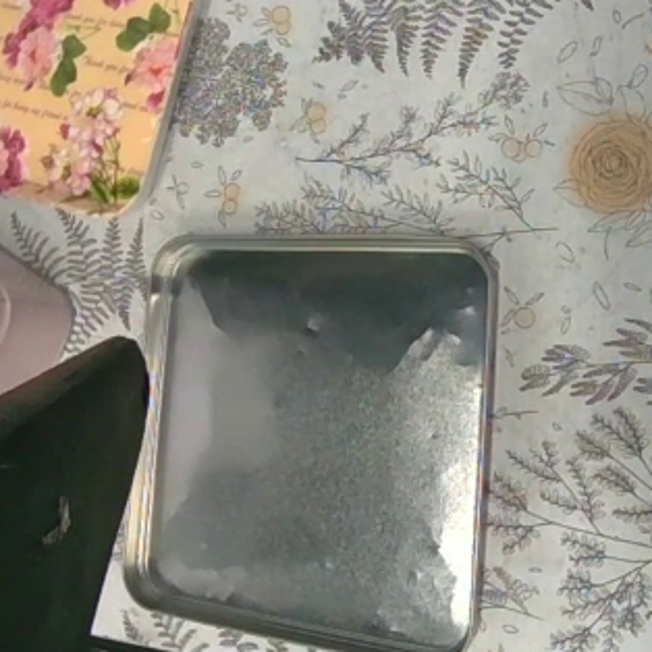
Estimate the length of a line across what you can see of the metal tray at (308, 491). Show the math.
Physical span ≈ 18.7 cm
Opposite edges: (297, 640), (325, 240)
Span in pixels = √((325 − 297)² + (640 − 240)²) = 401 px
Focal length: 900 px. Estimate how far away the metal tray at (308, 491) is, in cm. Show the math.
Distance from the camera = focal length × physical span / span in pixels = 900 × 18.7 / 401 = 42.0 cm
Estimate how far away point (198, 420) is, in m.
0.453
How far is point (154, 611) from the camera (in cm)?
44.7
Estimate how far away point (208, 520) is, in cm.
44.3
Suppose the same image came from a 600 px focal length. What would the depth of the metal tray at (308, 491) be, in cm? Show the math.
Distance from the camera = focal length × physical span / span in pixels = 600 × 18.7 / 401 = 28.0 cm
